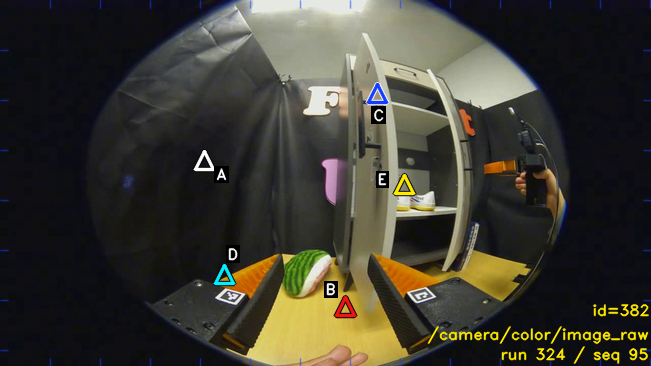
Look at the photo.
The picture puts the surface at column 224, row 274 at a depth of 47.1 centimetres.
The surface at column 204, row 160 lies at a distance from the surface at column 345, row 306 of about 65.8 centimetres.
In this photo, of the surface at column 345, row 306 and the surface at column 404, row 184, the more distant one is the surface at column 404, row 184.
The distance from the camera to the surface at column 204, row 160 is 40.7 centimetres.
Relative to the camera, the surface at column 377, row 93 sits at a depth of 24.1 centimetres.
